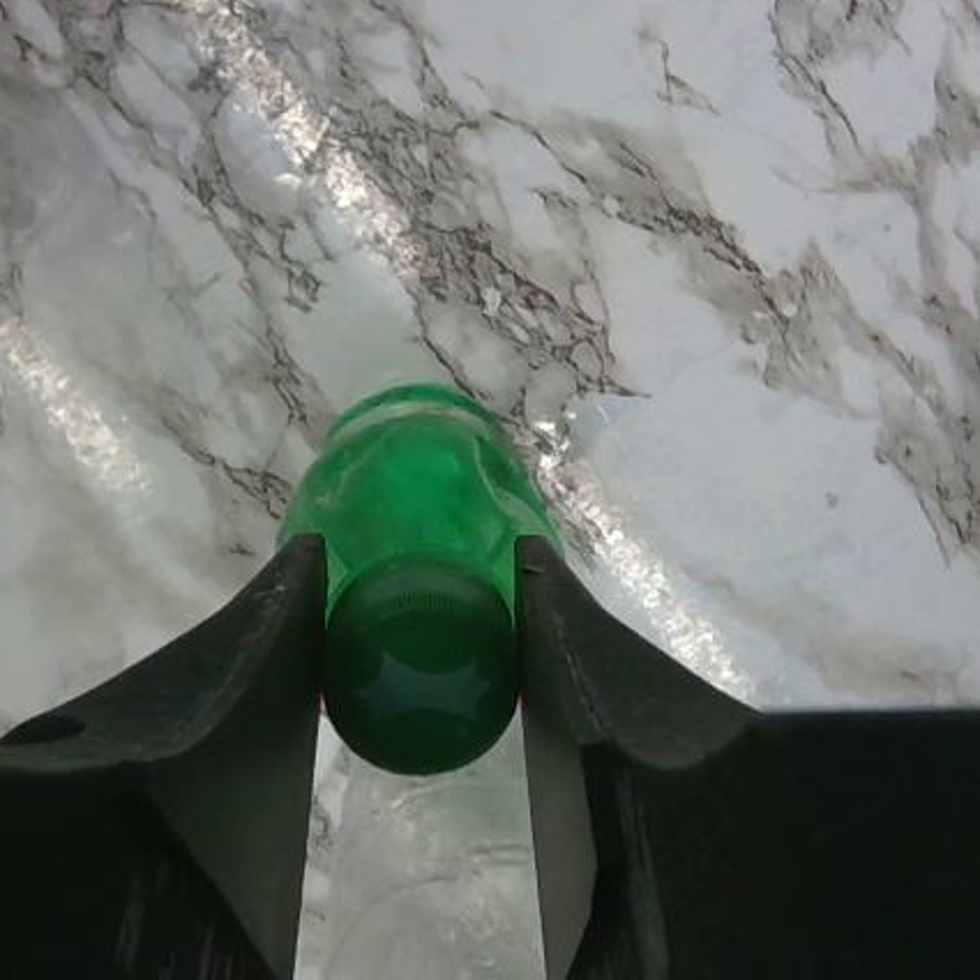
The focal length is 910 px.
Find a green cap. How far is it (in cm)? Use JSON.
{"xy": [420, 686], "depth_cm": 12.7}
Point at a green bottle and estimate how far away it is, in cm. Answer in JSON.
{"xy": [420, 496], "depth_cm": 17.4}
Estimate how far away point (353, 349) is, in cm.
28.3
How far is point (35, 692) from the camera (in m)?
0.292
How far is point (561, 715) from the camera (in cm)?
8.5
